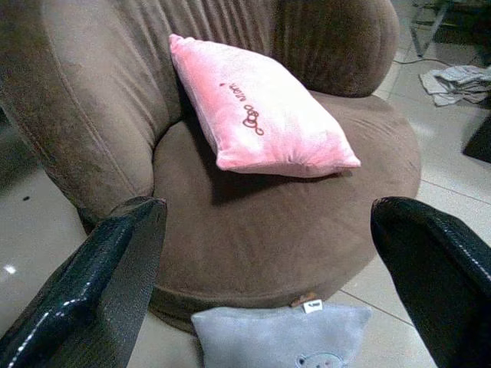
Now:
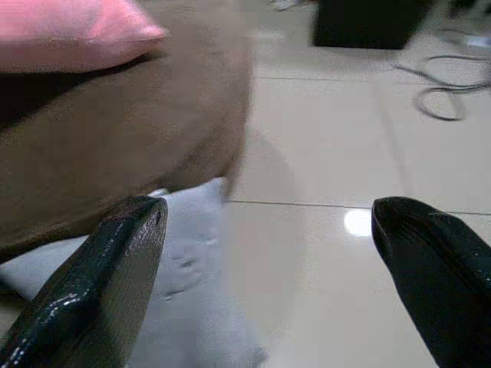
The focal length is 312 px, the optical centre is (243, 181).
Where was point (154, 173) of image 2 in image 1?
[316, 281]
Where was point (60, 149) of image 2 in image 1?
[256, 239]
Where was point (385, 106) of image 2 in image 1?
out of view
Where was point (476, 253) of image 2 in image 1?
on the gripper
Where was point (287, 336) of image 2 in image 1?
out of view
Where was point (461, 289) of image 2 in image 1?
on the gripper
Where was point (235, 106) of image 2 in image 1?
hidden
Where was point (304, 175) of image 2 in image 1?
hidden
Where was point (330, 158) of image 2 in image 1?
hidden
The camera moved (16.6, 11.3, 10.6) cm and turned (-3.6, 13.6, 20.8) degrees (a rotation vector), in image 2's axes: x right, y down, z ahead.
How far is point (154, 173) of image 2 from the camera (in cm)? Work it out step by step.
Same point in image 1: (316, 281)
Lens distortion: small
Corrected for the turn = (316, 281) rotated by (3.6, -13.6, -20.8) degrees = (267, 239)
Disparity in x = 267 - 154 = 113 px
Pixels from centre = 267 - 243 = 24 px
Depth = (focal length * move right - pixels from centre * move ahead) / disparity = (312 * 16.6 - 24 * 10.6) / 113 = (5179.2 - 254.4) / 113 = 4924.8 / 113 = 43.6 cm
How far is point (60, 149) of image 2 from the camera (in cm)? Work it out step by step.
Same point in image 1: (256, 239)
Lens distortion: small
Corrected for the turn = (256, 239) rotated by (3.6, -13.6, -20.8) degrees = (199, 225)
Disparity in x = 199 - 60 = 139 px
Pixels from centre = 199 - 243 = -44 px
Depth = (focal length * move right - pixels from centre * move ahead) / disparity = (312 * 16.6 - (-44) * 10.6) / 139 = (5179.2 - (-466.4)) / 139 = 5645.6 / 139 = 40.6 cm
